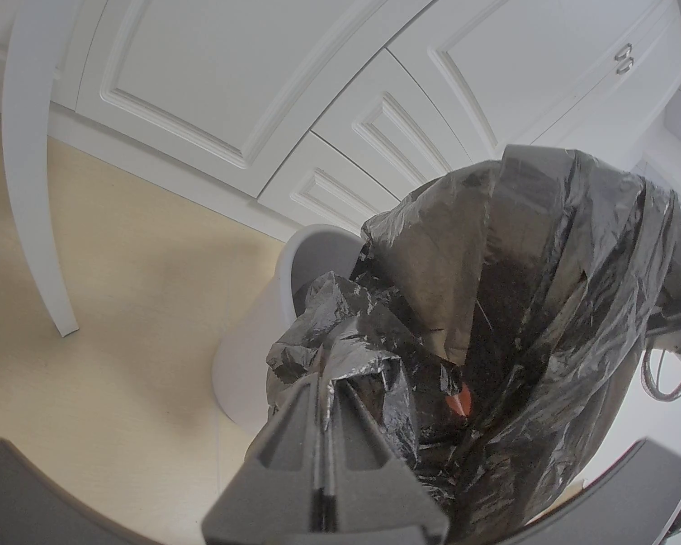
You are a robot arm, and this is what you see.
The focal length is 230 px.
Question: Check which of the spot at column 237, row 287 and the spot at column 272, row 101 is farther from the camera.
Answer: The spot at column 237, row 287.

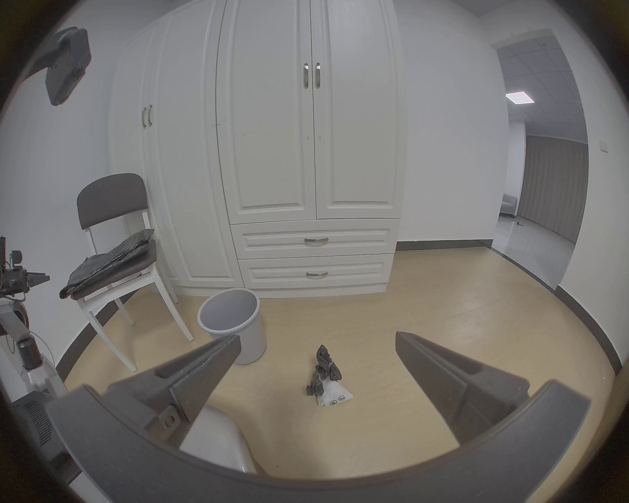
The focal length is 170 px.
Question: Check which of the spot at column 383, row 379 and the spot at column 221, row 259 is farther from the camera.
Answer: The spot at column 221, row 259.

